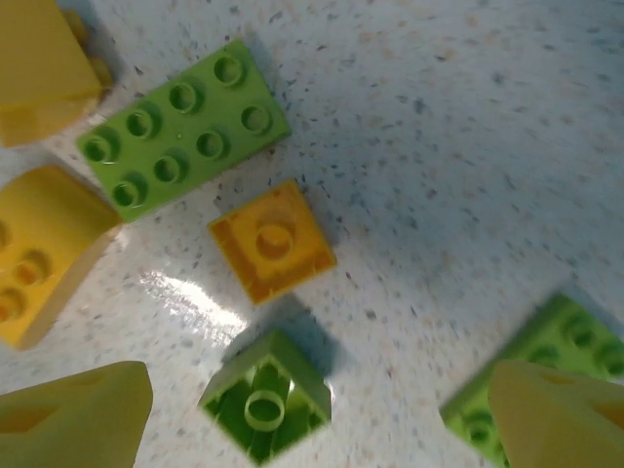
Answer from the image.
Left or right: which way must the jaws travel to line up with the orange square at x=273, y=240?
left
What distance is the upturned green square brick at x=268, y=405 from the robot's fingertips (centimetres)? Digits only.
4
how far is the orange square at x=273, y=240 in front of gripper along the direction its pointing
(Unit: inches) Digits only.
2
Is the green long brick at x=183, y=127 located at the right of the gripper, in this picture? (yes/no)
no
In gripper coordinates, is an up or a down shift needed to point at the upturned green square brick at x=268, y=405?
down
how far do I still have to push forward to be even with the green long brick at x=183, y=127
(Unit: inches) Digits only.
2
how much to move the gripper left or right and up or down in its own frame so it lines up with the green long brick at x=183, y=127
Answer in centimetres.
4 to the left / 5 up
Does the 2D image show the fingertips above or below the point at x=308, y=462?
above
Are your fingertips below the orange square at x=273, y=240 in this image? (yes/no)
yes
